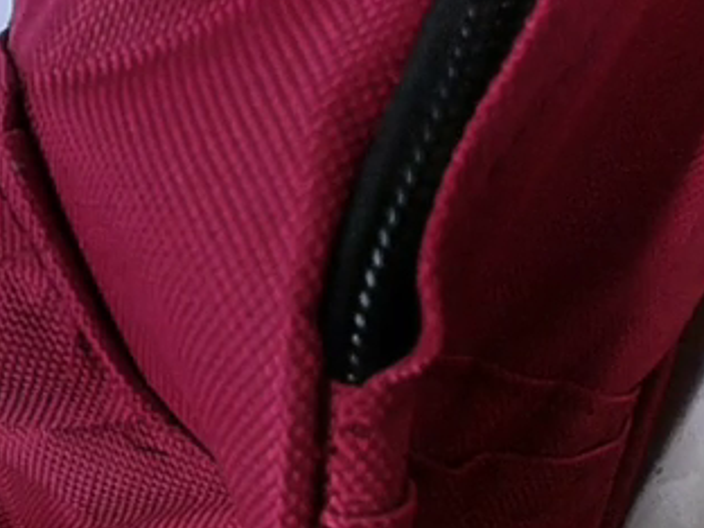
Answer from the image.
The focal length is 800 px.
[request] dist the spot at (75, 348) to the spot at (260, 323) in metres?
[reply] about 0.040 m
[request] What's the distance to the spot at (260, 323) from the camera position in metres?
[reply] about 0.070 m
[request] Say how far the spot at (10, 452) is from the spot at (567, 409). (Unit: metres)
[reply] about 0.084 m
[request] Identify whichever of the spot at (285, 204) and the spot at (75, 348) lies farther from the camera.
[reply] the spot at (75, 348)
